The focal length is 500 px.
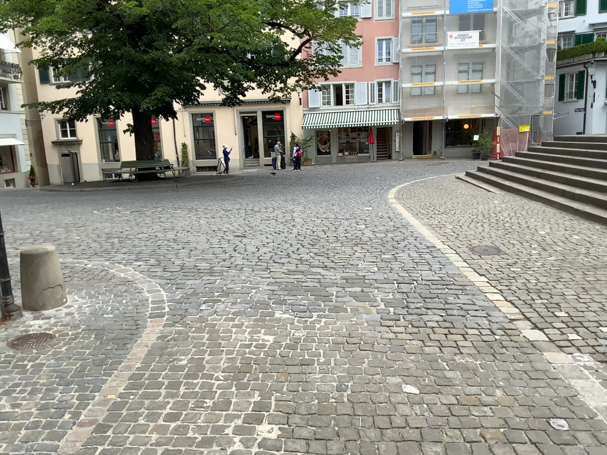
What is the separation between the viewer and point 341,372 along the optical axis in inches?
117

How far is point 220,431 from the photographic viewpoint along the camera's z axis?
7.80 ft

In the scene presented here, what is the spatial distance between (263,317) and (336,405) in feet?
4.39

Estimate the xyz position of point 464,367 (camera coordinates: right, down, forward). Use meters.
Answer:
(1.00, 0.84, 3.04)

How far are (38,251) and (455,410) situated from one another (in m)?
3.20

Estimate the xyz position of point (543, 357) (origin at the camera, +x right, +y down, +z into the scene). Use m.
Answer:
(1.53, 0.81, 3.15)

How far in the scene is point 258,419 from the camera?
8.13 ft

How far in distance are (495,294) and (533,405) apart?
1.90 metres

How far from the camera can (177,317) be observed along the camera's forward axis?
3820mm

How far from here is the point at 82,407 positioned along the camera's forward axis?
257 cm

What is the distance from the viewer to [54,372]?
2934 millimetres

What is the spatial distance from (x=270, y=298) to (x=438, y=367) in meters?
1.67

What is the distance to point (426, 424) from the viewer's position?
2.43 m

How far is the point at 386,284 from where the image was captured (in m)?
4.73

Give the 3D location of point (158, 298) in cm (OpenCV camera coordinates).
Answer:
(-117, 60, 424)

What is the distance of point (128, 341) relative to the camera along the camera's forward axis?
3.39 metres

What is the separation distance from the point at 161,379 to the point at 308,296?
5.74 ft
